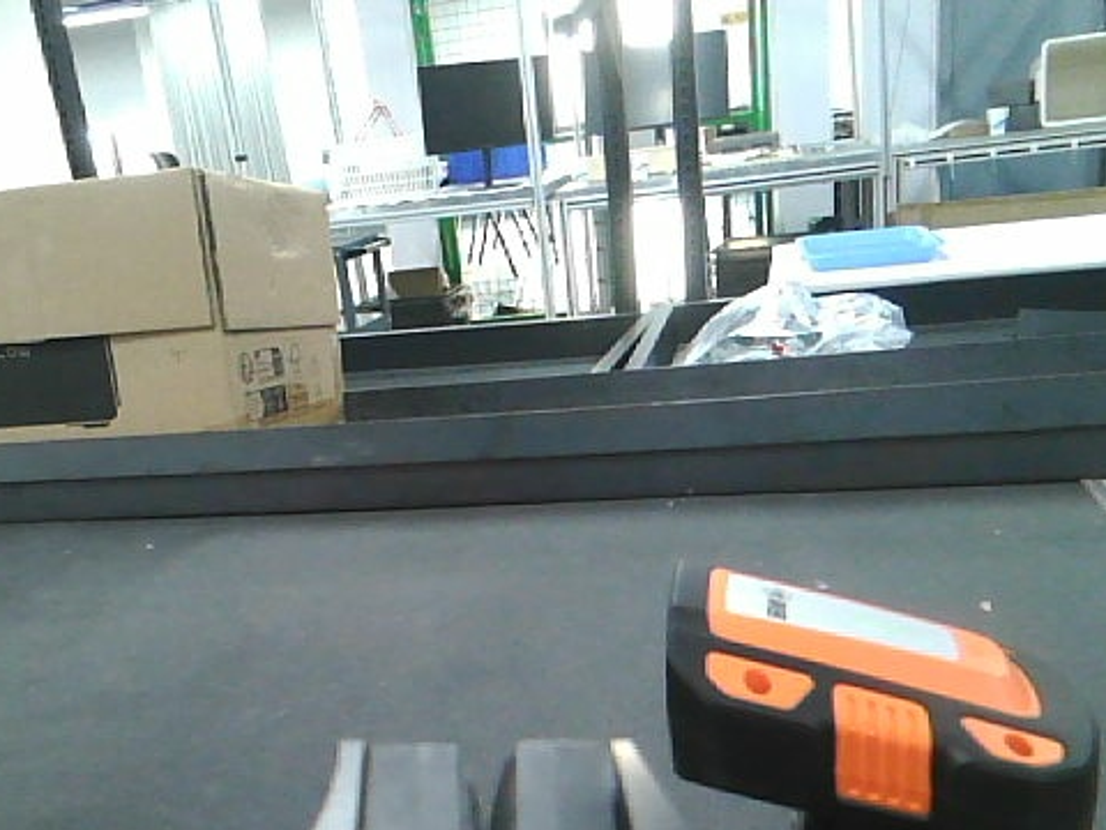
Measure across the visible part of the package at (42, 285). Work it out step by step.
Physical size ≈ 21.9 cm
Opposite edges: (36, 190), (53, 436)
Size in pixels = √((53 − 36)² + (436 − 190)²) = 247 px
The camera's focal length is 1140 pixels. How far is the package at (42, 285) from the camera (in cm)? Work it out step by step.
Distance from the camera = focal length × physical size ÷ size in pixels = 1140 × 21.9 ÷ 247 = 101.1 cm
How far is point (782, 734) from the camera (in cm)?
25.4
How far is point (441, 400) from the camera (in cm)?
123.4
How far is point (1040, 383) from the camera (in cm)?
81.1
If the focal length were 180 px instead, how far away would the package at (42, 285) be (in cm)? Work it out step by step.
Distance from the camera = focal length × physical size ÷ size in pixels = 180 × 21.9 ÷ 247 = 16.0 cm
